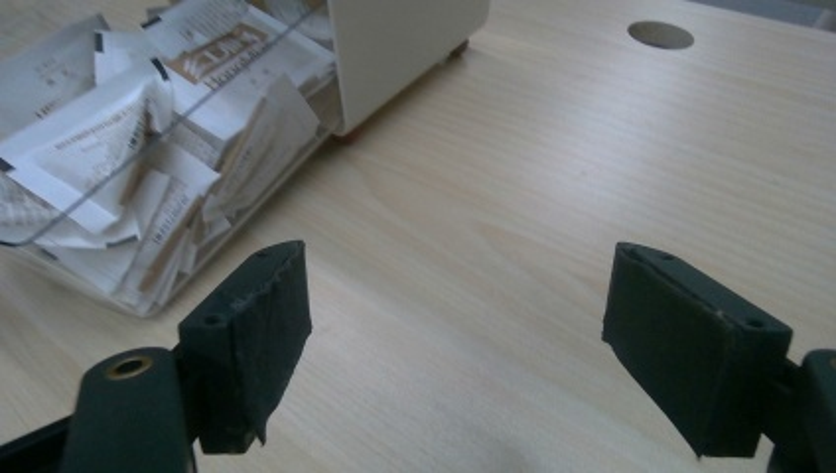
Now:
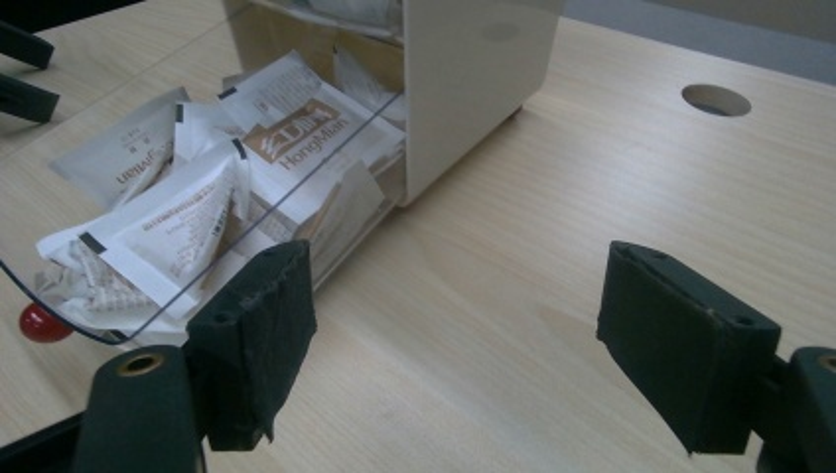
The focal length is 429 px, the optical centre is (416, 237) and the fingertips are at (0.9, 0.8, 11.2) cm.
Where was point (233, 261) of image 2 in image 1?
[158, 180]
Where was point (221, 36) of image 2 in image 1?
out of view
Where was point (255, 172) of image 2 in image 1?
[178, 93]
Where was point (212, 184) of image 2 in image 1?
[131, 105]
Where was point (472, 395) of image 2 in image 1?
[411, 306]
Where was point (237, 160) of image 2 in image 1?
[158, 81]
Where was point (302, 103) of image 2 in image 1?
[230, 29]
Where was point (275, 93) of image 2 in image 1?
[201, 21]
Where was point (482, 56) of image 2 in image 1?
out of view
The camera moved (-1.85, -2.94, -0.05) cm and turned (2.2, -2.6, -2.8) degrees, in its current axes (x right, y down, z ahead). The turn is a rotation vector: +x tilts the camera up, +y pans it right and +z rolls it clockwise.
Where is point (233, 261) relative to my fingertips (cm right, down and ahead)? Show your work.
Match in image 1: (158, 180)
Lens distortion: small
Without the rotation = (158, 180) rotated by (-2.2, 2.6, 2.8) degrees = (188, 186)
Shift in y = 186 - 261 = -75 px
Pixels from centre = 186 - 237 = -51 px
Depth = (focal length * move down - pixels from centre * move ahead) / shift = (429 * (-2.94) - (-51) * (-0.05)) / (-75) = (-1261.26 - 2.55) / (-75) = -1263.81 / (-75) = 16.9 cm
Right of the camera = (x - centre x) * depth / focal length = (233 - 416) * 16.9 / 429 = -7.2 cm
Down from the camera = (y - centre y) * depth / focal length = (261 - 237) * 16.9 / 429 = 0.9 cm
From the fingertips = (right, down, depth) - fingertips = (-7.2, 0.9, 16.9) - (0.9, 0.8, 11.2) = (-8.1, 0.1, 5.7) cm
Between the fingers? no
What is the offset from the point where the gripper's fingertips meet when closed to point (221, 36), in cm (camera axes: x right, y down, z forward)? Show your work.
Match in image 1: out of view, so can't triangulate
Depth: about 22.6 cm
Right of the camera = (x - centre x) * depth / focal length = (221 - 416) * 22.6 / 429 = -10.3 cm
Down from the camera = (y - centre y) * depth / focal length = (36 - 237) * 22.6 / 429 = -10.6 cm
From the fingertips = (right, down, depth) - fingertips = (-10.3, -10.6, 22.6) - (0.9, 0.8, 11.2) = (-11.2, -11.4, 11.4) cm
Between the fingers? no
